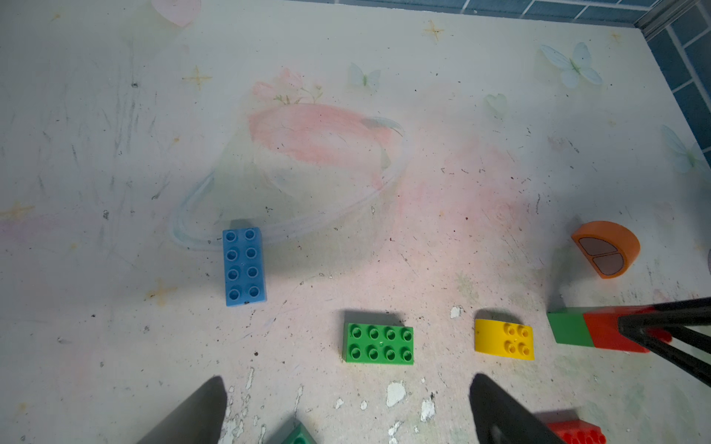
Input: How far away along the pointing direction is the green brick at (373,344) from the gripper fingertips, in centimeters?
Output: 9.7 cm.
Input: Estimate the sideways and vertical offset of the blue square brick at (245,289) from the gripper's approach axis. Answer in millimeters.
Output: 88 mm to the left, 46 mm down.
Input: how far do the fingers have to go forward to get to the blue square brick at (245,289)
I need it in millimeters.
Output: 111 mm.
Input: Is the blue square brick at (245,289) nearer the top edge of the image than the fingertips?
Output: Yes.
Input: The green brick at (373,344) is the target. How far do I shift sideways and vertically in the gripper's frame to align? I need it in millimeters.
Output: 23 mm to the right, 94 mm down.
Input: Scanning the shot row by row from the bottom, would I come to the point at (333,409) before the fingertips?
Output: Yes.
